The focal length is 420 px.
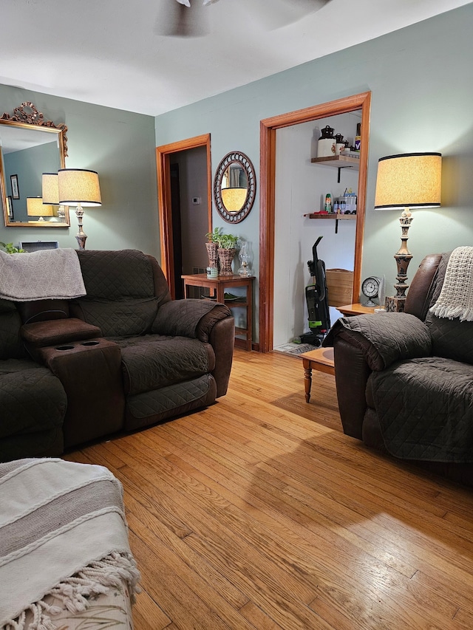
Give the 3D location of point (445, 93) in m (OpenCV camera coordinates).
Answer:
(1.28, -1.36, 2.55)

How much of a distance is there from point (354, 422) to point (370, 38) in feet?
8.30

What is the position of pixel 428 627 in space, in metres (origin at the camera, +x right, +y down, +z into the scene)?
(0.55, 0.89, 1.19)

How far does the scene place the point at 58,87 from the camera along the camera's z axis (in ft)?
12.6

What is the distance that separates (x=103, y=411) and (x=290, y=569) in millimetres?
1231

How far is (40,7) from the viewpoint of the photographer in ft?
8.08

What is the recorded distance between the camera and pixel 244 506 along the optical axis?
5.67 feet

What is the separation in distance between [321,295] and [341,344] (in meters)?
2.10

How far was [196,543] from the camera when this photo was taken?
1.52 metres

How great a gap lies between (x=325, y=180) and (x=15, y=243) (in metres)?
3.17

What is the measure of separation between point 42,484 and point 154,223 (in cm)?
434

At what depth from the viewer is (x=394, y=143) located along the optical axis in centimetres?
282

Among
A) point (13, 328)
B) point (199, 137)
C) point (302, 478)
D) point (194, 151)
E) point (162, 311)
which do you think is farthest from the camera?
point (194, 151)

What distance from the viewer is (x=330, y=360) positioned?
8.58 feet

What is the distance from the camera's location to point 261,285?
3.91 meters

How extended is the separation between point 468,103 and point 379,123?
1.86 ft

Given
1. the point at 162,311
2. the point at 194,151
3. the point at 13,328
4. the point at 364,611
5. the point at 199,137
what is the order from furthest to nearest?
the point at 194,151, the point at 199,137, the point at 162,311, the point at 13,328, the point at 364,611

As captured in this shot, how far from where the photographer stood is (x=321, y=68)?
3.14 metres

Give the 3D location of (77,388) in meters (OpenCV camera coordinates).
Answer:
(-0.78, 0.36, 2.06)

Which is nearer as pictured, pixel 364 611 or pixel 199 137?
pixel 364 611

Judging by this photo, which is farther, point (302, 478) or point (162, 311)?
point (162, 311)

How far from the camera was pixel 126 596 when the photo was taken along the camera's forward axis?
75cm

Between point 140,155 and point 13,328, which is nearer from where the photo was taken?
point 13,328
